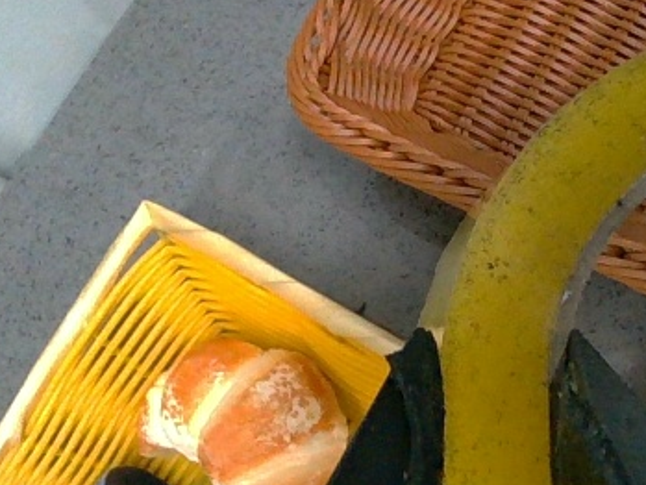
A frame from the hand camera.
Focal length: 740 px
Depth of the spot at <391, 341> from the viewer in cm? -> About 25.9 cm
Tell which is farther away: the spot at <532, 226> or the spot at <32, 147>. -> The spot at <32, 147>
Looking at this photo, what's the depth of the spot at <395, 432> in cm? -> About 7.8 cm
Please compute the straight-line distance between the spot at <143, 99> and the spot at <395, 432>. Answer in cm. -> About 37.0 cm
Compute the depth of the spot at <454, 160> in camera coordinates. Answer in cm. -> About 27.0 cm
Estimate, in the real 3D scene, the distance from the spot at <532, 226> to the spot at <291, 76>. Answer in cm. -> About 22.4 cm
